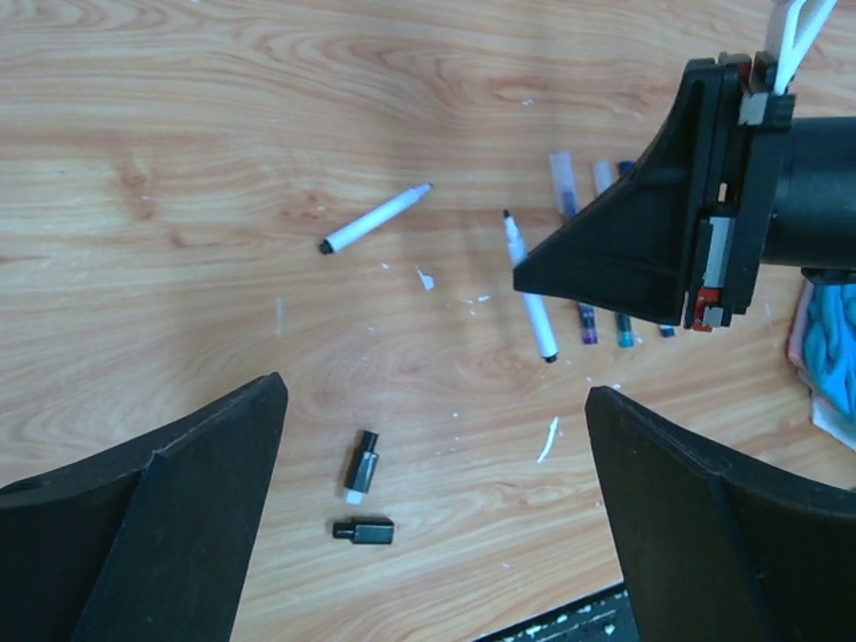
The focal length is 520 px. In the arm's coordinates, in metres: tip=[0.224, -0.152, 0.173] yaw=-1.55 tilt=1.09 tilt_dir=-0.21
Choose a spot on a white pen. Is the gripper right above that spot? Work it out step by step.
White pen: pixel (355, 230)
Going straight down, the gripper lands at: (319, 399)
Offset right in the picture ~ 0.012 m
Offset up in the picture ~ 0.100 m
Picture right, in the arm's axes = (cos(yaw), sin(yaw)) = (cos(-1.55), sin(-1.55)) = (0.021, -1.000)
Picture up, in the arm's axes = (-sin(yaw), cos(yaw)) = (1.000, 0.021)
Move = offset right * picture right + offset up * picture up = 0.012 * (0.021, -1.000) + 0.100 * (1.000, 0.021) = (0.100, -0.010) m
Target = tip + move = (0.224, -0.152) + (0.100, -0.010) = (0.324, -0.162) m
Length of the move = sqrt(0.100**2 + (-0.010)**2) = 0.100 m
Lined up (within 0.02 m)? 0.100 >= 0.02, so no
